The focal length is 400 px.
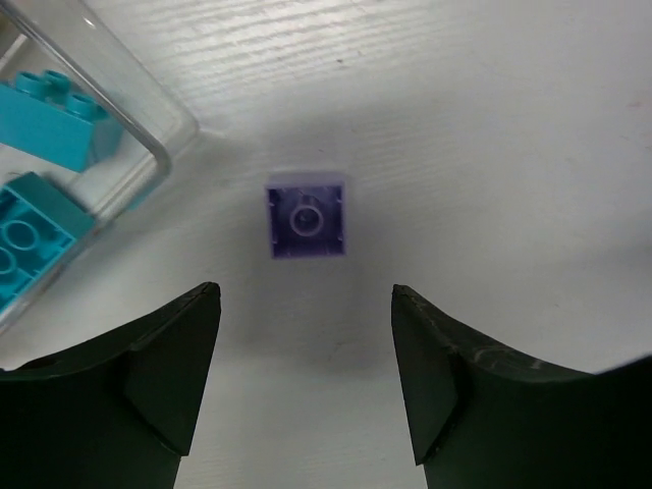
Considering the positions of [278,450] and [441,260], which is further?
[278,450]

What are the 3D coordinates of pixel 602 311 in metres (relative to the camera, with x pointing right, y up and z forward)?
(0.151, -0.033, 0.210)

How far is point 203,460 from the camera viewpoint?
24.2 cm

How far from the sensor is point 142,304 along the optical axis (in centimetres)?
20.1

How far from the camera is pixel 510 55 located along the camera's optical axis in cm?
16.3

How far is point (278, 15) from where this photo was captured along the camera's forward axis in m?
0.15

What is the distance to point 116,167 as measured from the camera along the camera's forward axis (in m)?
0.17

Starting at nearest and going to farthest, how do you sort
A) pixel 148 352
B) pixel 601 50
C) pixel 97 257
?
pixel 148 352 < pixel 601 50 < pixel 97 257

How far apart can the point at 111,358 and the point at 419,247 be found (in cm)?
14.7

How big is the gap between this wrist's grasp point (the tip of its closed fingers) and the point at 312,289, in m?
0.05

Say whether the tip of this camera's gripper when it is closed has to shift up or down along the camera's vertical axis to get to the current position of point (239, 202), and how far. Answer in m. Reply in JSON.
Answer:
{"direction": "up", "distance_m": 0.038}

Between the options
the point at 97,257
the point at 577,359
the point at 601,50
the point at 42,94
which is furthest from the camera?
the point at 577,359

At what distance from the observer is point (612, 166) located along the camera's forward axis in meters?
0.18

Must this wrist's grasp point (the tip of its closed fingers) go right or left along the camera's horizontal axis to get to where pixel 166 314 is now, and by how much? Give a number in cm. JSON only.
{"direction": "left", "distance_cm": 3.6}

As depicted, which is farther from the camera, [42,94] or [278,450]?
[278,450]

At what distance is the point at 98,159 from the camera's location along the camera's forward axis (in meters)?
0.15

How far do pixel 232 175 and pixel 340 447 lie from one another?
0.17 m

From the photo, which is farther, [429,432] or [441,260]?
[441,260]

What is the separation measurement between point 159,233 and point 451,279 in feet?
0.47

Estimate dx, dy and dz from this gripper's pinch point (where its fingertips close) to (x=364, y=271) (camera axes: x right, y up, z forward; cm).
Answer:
(2.8, 0.5, 4.8)

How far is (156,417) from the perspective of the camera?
9.4 centimetres

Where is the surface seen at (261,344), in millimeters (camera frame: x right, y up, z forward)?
(-30, -51, 212)

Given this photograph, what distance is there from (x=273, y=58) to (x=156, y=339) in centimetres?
12.1

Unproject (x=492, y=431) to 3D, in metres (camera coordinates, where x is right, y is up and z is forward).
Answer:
(0.027, -0.029, 0.062)

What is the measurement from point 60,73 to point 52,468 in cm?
14.9

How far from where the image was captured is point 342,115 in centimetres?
17.0

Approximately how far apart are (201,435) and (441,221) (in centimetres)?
18.3
